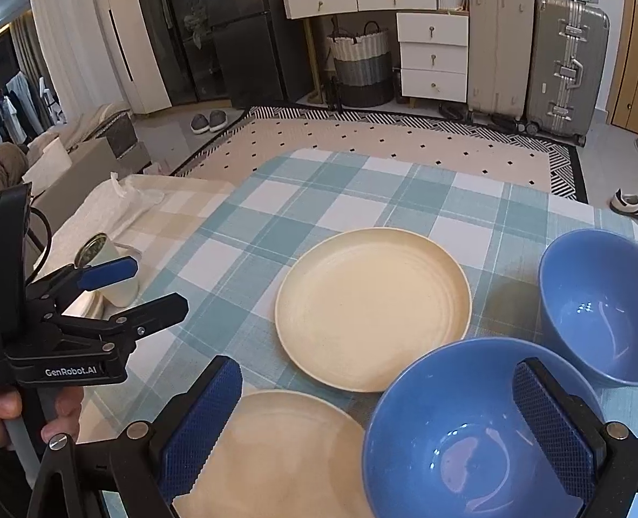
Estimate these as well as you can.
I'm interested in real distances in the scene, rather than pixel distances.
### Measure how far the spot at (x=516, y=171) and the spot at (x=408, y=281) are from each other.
1.24 m

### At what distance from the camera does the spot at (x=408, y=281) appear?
0.38 m

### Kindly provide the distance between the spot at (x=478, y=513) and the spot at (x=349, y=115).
2.00 m

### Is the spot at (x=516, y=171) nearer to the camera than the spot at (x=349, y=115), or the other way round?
The spot at (x=516, y=171)

